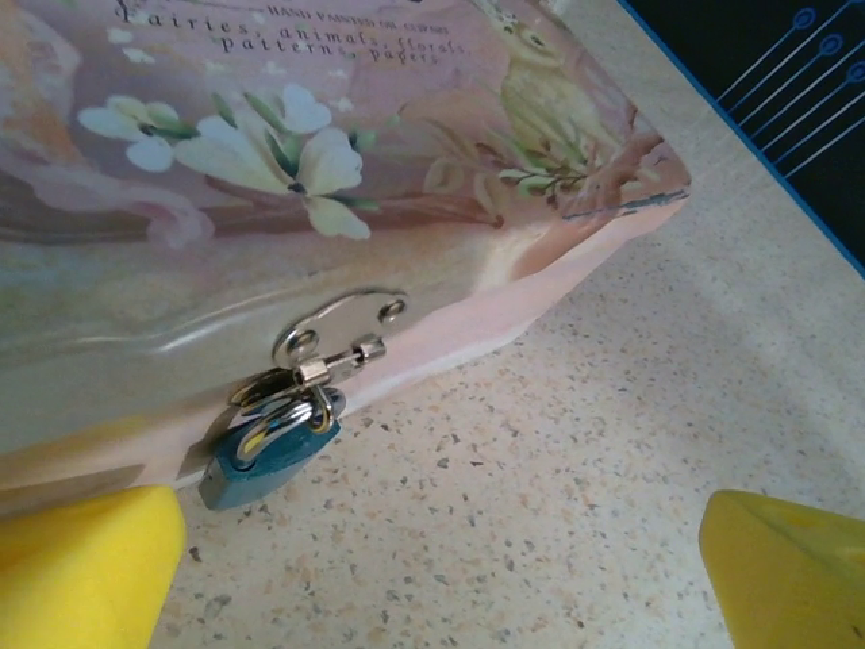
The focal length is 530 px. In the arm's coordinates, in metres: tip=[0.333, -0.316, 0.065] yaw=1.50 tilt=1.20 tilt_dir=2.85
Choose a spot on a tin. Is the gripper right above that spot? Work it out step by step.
Tin: at (404, 137)
Where the gripper would land: (338, 576)
Error right in the image ≈ -0.027 m, after correcting for the viewing angle (in raw pixels, the point is right of the landing spot)
Error up in the image ≈ 0.052 m
Image right, in the arm's axes = (cos(yaw), sin(yaw)) = (cos(1.50), sin(1.50)) = (0.071, 0.997)
Image up, in the arm's axes = (-sin(yaw), cos(yaw)) = (-0.997, 0.071)
Move = error right × image right + error up × image up = -0.027 × (0.071, 0.997) + 0.052 × (-0.997, 0.071) = (-0.054, -0.023) m
Target = tip + move = (0.333, -0.316) + (-0.054, -0.023) = (0.279, -0.339) m
Length of the move = √((-0.054)² + (-0.023)²) = 0.059 m
Lined up (within 0.02 m)? 0.059 ≥ 0.02, so no
